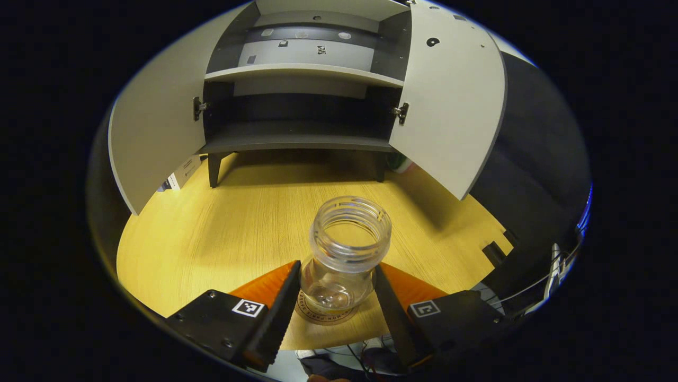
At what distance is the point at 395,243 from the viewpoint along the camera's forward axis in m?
0.280

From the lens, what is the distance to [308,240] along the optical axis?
267mm

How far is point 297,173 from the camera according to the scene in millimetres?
418

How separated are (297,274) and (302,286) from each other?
0.042 feet

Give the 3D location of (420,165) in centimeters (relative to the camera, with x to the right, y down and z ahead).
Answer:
(15.0, -5.9, 28.1)

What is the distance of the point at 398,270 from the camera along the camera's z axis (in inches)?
4.95

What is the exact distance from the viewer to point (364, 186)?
0.409 meters

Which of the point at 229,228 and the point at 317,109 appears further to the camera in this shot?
the point at 317,109

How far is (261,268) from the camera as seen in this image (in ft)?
0.695

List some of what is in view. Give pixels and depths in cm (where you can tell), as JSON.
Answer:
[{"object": "cabinet", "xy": [302, 138], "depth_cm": 33.5}, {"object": "clear lidless bottle", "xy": [347, 249]}, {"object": "small box", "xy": [183, 172]}, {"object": "round brown coaster", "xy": [318, 317], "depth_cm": 13.9}, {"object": "wooden table", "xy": [212, 228], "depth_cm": 24.6}]

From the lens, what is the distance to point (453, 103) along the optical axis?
0.188m

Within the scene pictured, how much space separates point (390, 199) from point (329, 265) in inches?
12.44

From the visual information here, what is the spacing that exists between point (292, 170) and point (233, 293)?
0.383m

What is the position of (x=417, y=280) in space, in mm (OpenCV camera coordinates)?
(61, 76, 105)

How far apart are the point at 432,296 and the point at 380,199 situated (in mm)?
306

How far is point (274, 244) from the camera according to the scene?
25.0 centimetres

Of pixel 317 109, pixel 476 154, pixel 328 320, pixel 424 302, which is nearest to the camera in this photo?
pixel 424 302

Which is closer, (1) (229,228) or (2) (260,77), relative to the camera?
(1) (229,228)
